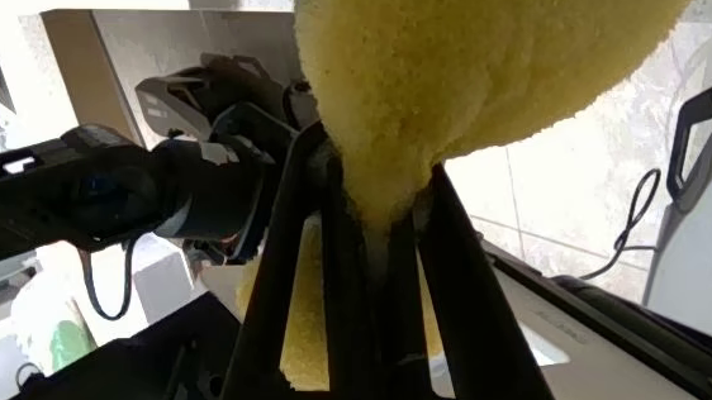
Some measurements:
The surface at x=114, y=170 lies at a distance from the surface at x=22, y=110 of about 89 cm.
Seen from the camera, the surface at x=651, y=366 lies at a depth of 49 cm.
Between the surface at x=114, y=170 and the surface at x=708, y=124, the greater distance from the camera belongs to the surface at x=708, y=124.
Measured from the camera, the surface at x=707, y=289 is 116 cm away.
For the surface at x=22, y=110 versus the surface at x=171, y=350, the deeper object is the surface at x=22, y=110.
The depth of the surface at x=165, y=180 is 65 cm.
